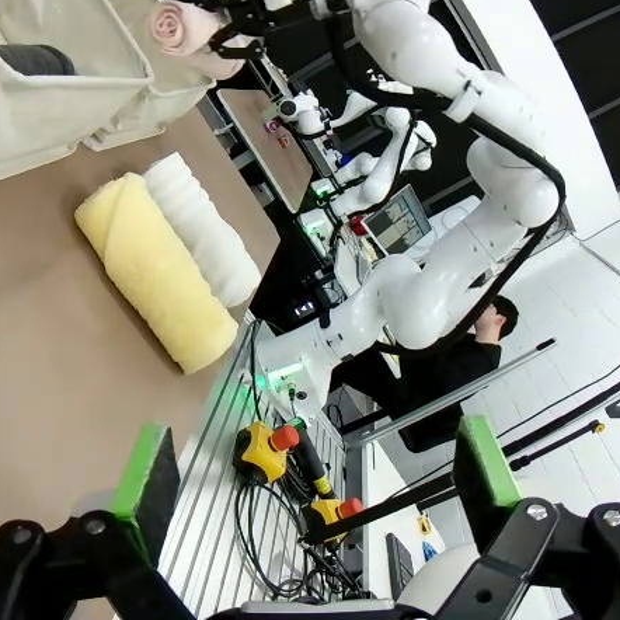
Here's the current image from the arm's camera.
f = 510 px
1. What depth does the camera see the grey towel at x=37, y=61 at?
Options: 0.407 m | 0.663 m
0.407 m
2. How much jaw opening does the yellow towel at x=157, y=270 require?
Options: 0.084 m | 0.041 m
0.084 m
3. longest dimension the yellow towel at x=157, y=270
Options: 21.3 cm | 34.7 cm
21.3 cm
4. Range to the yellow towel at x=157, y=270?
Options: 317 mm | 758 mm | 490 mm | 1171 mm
490 mm
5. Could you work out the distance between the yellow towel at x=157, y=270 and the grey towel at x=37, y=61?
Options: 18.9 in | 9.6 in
9.6 in
